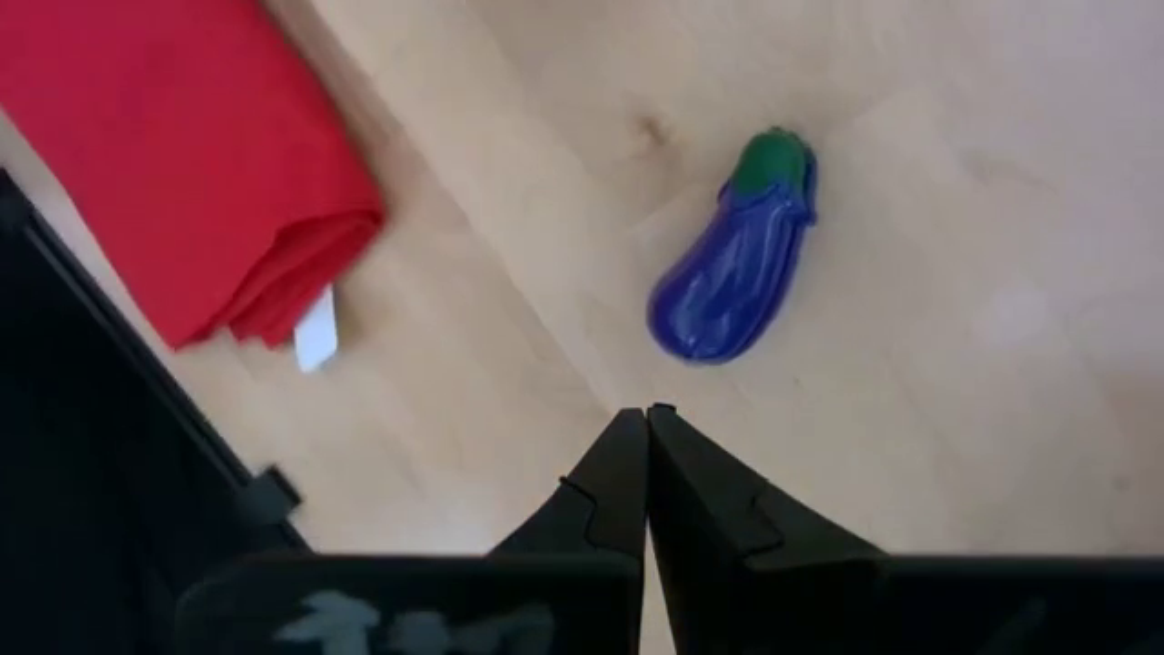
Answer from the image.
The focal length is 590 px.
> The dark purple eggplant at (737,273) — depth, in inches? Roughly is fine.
Depth: 7 in.
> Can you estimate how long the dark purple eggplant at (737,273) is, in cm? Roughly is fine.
I'd put the dark purple eggplant at (737,273) at 7 cm.
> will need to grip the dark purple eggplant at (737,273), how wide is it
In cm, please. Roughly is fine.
Maybe 3 cm.
